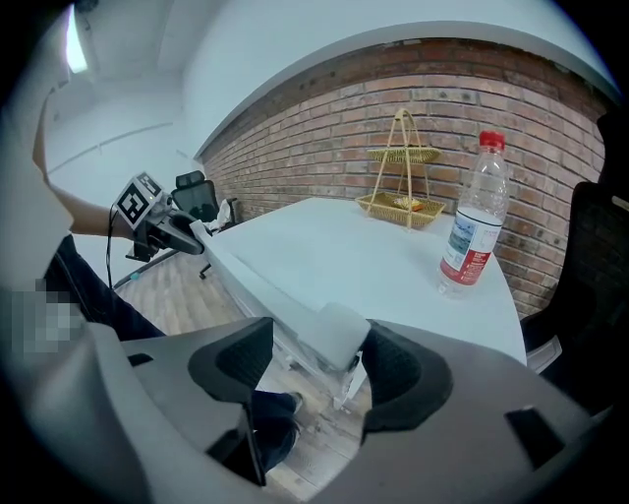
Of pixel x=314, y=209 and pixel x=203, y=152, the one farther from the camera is pixel x=203, y=152.
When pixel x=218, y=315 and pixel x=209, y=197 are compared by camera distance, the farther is pixel x=209, y=197.
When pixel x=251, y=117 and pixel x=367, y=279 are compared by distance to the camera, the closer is pixel x=367, y=279.
